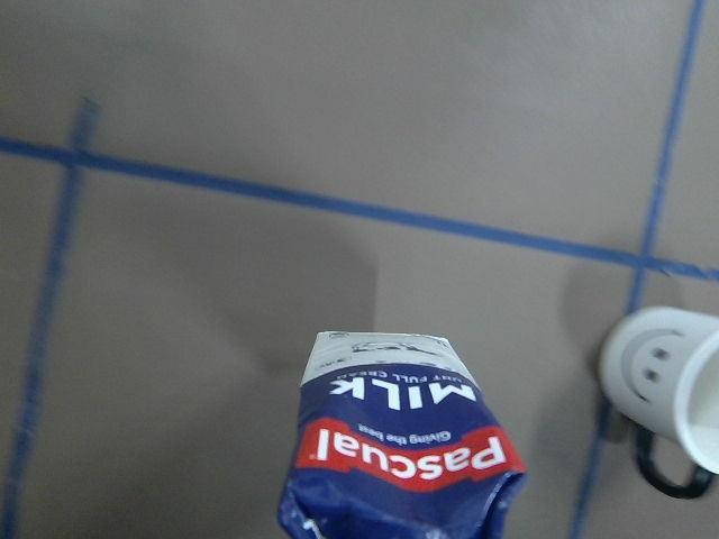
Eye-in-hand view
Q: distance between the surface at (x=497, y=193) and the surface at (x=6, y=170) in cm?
32.3 centimeters
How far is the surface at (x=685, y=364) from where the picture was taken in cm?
Around 31.6 centimeters.
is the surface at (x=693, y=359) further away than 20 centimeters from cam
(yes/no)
Yes.
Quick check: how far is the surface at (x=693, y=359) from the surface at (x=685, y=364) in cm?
approx 0.5 centimeters
